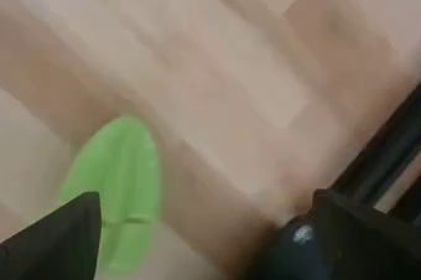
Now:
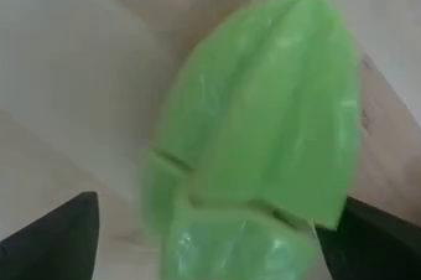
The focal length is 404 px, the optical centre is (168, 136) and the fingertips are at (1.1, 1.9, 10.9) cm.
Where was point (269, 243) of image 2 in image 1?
[124, 235]
